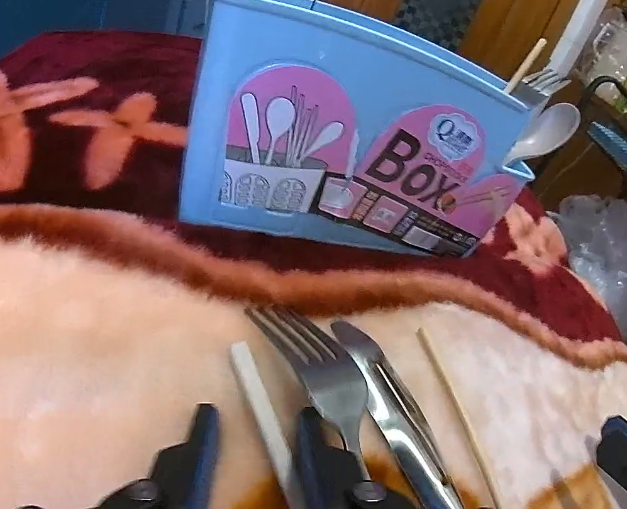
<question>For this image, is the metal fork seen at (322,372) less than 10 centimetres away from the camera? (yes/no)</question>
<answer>No.</answer>
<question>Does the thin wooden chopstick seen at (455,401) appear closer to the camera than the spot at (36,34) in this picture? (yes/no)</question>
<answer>Yes.</answer>
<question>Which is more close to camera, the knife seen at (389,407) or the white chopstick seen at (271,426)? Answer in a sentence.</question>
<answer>The white chopstick is nearer.</answer>
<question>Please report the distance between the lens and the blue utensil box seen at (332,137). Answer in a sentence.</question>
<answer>The depth is 15.4 centimetres.</answer>
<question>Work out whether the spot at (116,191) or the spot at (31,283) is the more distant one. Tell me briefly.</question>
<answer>Looks like the spot at (116,191).</answer>
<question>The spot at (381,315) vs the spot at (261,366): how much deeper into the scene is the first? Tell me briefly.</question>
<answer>Roughly 3.9 centimetres.</answer>
